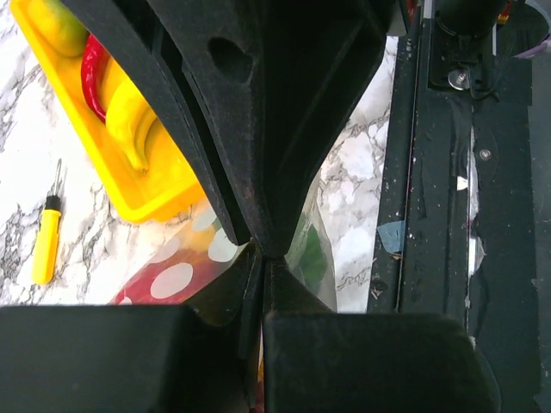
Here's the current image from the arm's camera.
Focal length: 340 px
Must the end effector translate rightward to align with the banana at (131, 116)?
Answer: No
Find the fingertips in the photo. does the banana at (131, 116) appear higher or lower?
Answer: Higher
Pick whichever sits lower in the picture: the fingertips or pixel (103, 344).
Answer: Pixel (103, 344)
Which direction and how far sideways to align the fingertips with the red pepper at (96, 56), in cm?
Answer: Left 22.5 cm
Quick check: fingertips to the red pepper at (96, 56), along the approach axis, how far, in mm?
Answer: 345 mm
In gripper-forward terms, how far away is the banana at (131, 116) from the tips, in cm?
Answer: 22.4 cm
